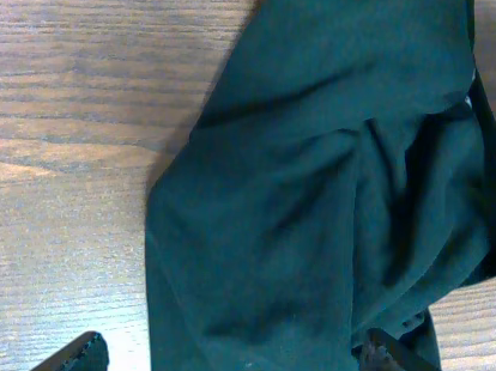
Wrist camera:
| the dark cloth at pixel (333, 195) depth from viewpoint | 24 cm |
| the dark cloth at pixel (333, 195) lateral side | right |
